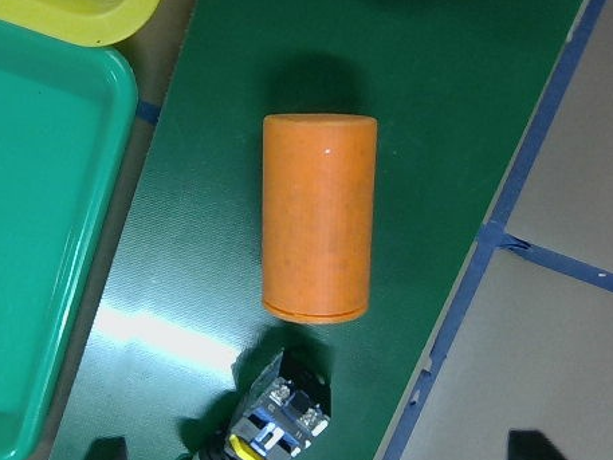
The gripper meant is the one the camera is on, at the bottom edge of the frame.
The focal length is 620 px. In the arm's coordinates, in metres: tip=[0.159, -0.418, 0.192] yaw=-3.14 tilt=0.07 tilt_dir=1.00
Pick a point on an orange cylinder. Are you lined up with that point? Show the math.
Orange cylinder: pixel (319, 154)
Where the gripper would land: (302, 266)
Gap right in the image ≈ 0.005 m
Gap up in the image ≈ 0.070 m
Image right, in the arm's axes = (cos(yaw), sin(yaw)) = (cos(-3.14), sin(-3.14)) = (-1.000, -0.002)
Image up, in the arm's axes = (-sin(yaw), cos(yaw)) = (0.002, -1.000)
Move = gap right · image right + gap up · image up = 0.005 · (-1.000, -0.002) + 0.070 · (0.002, -1.000) = (-0.005, -0.070) m
Target = tip + move = (0.159, -0.418) + (-0.005, -0.070) = (0.154, -0.488) m
Length of the move = √((-0.005)² + (-0.070)²) = 0.070 m
Lined up (within 0.02 m)? 0.070 ≥ 0.02, so no
